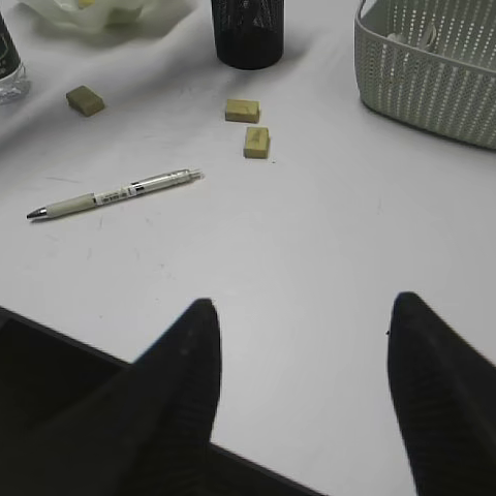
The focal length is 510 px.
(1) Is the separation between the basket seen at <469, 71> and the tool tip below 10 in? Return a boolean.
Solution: False
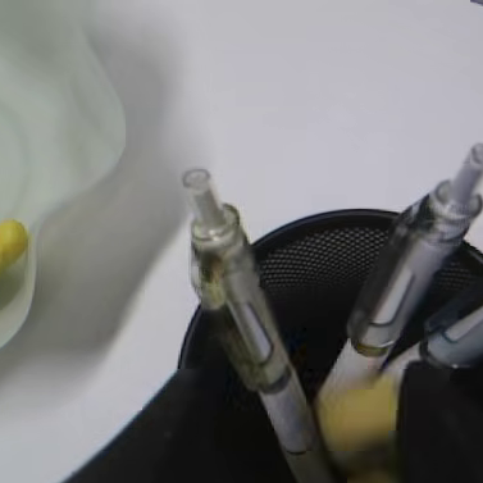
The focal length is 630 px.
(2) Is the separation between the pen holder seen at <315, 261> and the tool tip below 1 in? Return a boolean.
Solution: False
